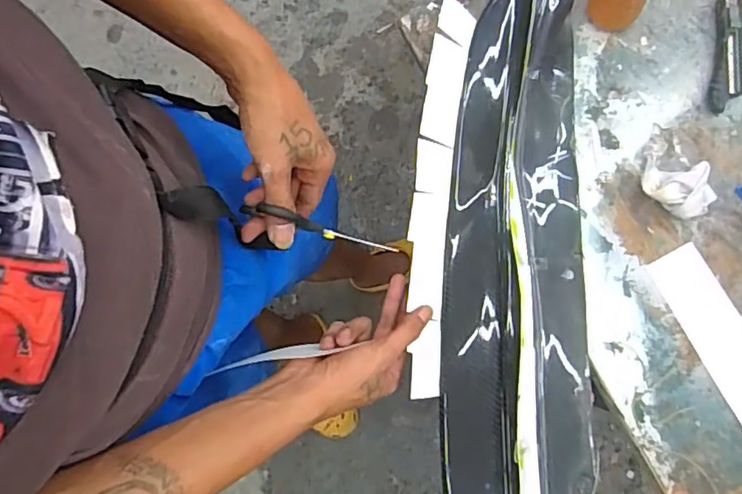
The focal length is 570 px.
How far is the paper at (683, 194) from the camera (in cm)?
59.9
